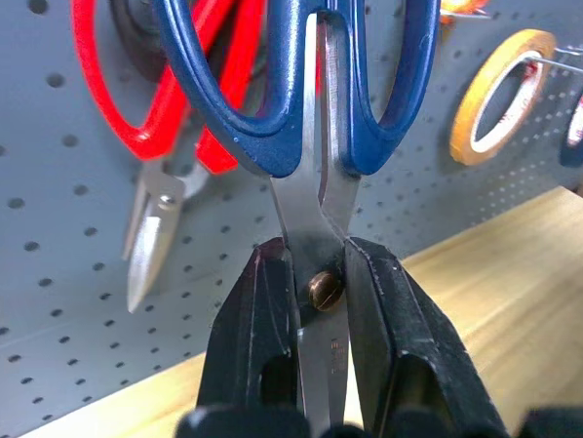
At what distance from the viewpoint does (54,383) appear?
0.779 ft

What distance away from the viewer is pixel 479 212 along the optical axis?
0.463 m

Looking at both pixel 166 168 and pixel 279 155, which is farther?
pixel 166 168

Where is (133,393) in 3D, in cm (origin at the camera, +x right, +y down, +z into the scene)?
(-11.6, 12.8, 27.6)

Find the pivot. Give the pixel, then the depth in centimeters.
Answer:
(324,290), 10.1 centimeters

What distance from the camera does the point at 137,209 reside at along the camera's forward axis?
0.180 m

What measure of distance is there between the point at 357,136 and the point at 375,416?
0.064m

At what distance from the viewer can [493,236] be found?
18.79 inches

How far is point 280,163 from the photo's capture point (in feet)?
0.289

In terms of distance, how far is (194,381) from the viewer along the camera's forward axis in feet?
0.945

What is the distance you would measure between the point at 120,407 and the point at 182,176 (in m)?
0.198

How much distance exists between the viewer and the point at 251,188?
22.6 centimetres

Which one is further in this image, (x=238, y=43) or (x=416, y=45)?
(x=238, y=43)

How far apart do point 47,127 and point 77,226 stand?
0.173ft

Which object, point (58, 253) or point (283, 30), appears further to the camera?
point (58, 253)

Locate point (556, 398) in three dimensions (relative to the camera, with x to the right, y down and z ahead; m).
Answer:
(0.228, 0.155, 0.330)

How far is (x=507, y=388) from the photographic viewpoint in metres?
0.328

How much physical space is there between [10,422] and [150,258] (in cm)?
16.6
